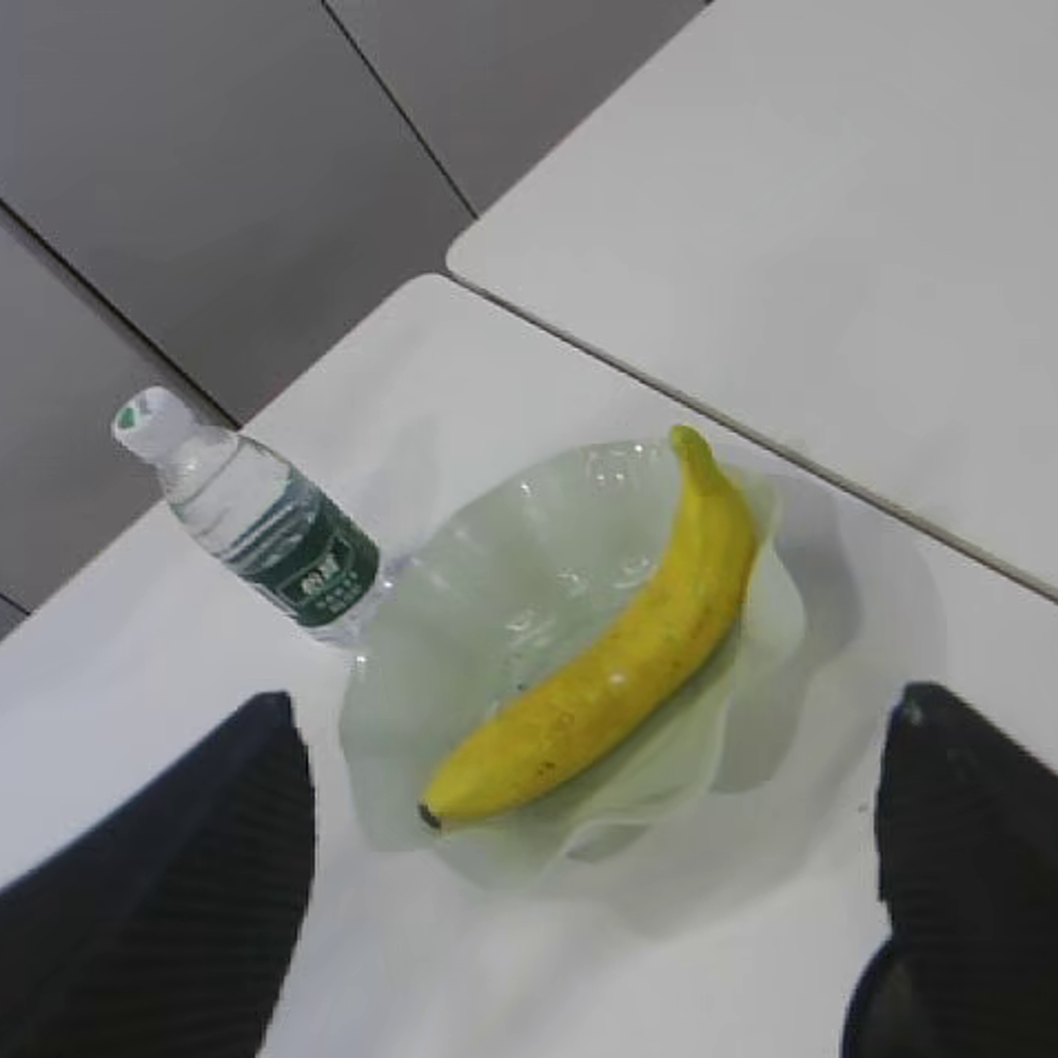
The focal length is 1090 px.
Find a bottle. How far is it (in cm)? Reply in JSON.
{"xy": [249, 509], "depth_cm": 54.4}
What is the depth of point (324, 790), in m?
0.560
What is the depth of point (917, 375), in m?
0.551
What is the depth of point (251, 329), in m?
1.362
